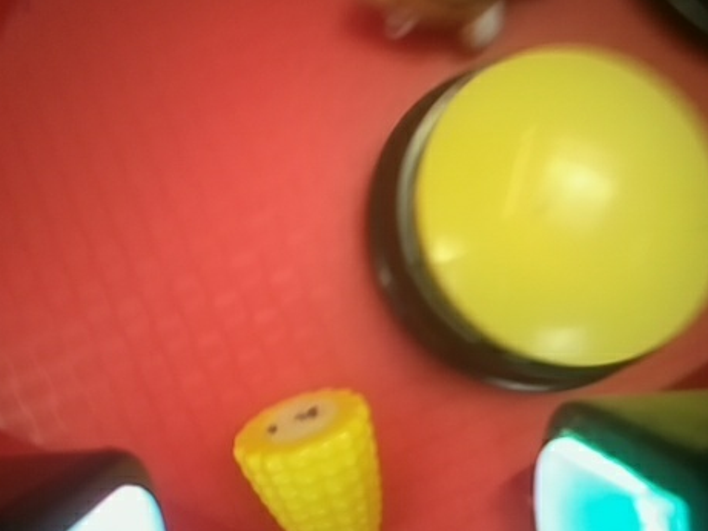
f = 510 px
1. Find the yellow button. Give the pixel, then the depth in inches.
(567, 206), 4.2 inches
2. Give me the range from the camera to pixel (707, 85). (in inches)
around 5.9 inches
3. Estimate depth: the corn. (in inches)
around 4.1 inches
